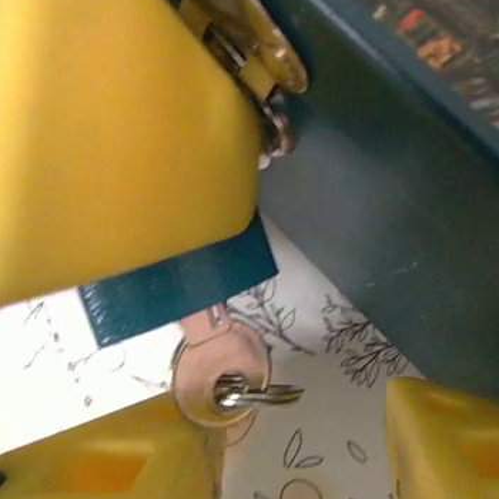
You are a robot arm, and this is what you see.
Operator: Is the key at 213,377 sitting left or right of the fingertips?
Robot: Confirmed: left.
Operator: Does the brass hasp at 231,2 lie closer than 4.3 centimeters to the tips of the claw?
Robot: No
